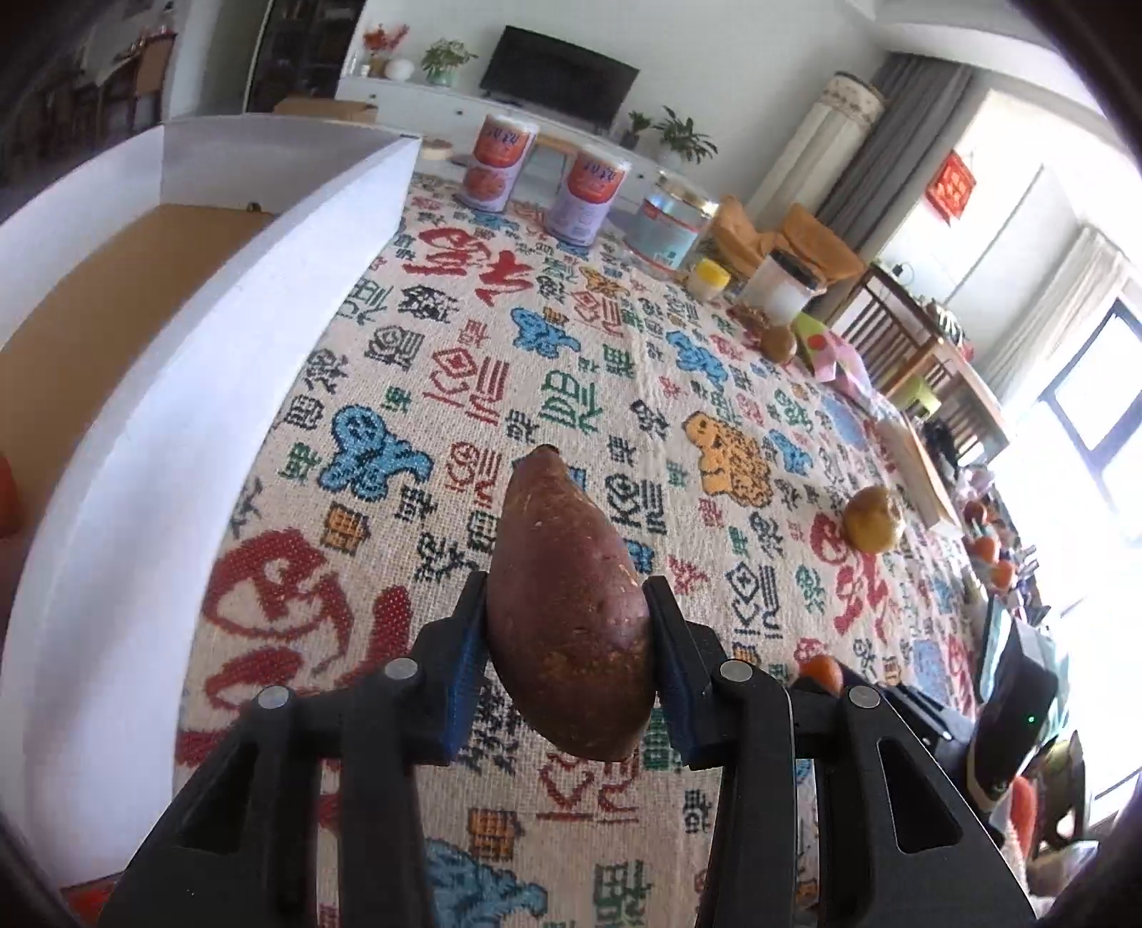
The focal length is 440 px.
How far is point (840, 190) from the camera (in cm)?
191.3
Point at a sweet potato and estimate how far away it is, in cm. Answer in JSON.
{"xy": [569, 617], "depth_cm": 9.2}
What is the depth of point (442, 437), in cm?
23.9
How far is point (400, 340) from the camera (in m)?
0.271
